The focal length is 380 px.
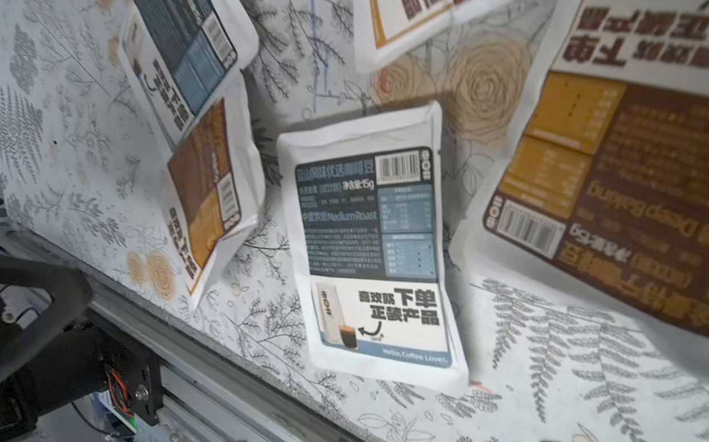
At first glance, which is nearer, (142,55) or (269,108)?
(269,108)

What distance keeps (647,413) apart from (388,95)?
0.161 m

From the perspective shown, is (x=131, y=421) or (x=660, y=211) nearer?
(x=660, y=211)

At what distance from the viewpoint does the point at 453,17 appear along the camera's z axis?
140 millimetres

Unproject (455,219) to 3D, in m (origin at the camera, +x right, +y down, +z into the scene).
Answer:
(0.046, 0.000, 0.167)

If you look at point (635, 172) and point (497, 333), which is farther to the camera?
point (497, 333)

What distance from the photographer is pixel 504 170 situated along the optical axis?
132 millimetres

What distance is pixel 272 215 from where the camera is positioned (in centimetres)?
23.9

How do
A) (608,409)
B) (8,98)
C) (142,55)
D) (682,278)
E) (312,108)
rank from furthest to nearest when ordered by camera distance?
1. (8,98)
2. (142,55)
3. (312,108)
4. (608,409)
5. (682,278)

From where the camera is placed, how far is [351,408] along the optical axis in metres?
0.222

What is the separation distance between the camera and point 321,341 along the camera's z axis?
0.708 ft

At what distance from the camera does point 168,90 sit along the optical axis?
26.6cm

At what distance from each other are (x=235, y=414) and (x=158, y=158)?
193mm

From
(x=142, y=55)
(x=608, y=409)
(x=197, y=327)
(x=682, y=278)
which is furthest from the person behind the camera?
(x=197, y=327)

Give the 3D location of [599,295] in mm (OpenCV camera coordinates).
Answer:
(76, 22, 110)

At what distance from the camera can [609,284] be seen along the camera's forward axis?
4.23 inches

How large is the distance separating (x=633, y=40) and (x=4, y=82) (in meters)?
0.582

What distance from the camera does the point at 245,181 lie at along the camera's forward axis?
0.648 ft

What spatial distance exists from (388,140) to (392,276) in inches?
2.27

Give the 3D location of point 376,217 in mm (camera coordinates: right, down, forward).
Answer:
(11, -1, 176)

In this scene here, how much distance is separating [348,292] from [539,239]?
101 millimetres

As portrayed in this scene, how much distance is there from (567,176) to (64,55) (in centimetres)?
42.0

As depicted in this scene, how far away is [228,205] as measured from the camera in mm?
201
